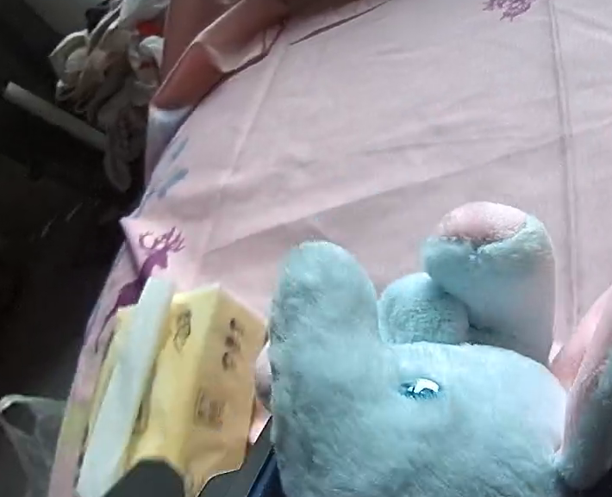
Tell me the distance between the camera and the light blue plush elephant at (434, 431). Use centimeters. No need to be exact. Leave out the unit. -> 9
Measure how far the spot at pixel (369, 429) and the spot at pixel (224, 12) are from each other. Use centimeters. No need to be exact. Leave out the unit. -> 54
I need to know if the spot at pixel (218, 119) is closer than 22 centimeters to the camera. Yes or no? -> No.
